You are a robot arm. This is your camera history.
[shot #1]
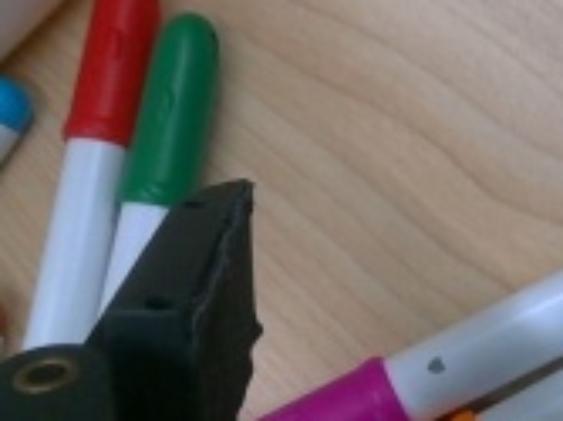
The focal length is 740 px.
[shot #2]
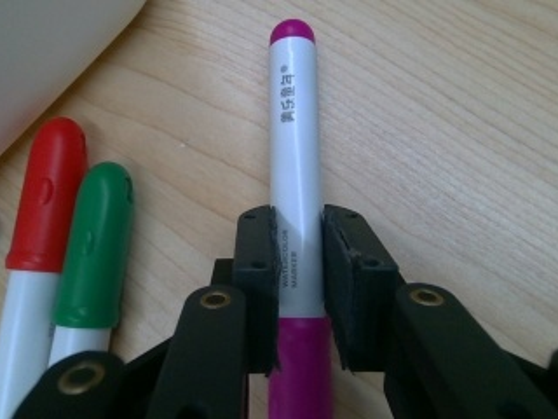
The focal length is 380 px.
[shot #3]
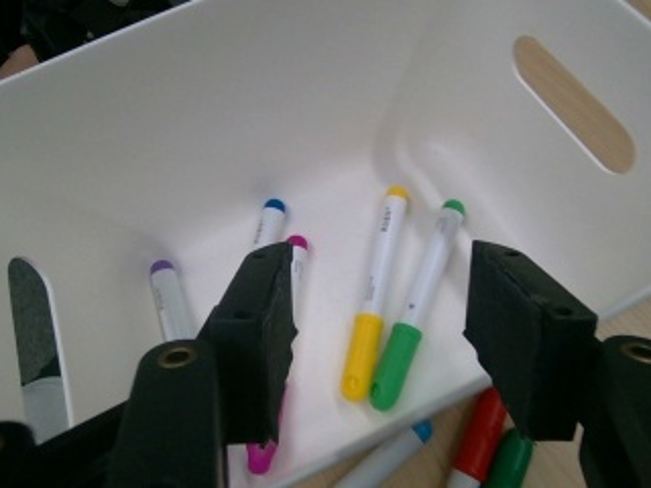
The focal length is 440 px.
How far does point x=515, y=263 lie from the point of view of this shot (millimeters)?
87 mm
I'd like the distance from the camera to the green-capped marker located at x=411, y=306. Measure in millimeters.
257 mm
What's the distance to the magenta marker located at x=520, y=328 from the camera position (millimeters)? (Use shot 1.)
138 mm
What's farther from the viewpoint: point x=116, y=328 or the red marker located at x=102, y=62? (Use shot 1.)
the red marker located at x=102, y=62
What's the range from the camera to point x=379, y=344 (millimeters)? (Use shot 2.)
73 mm
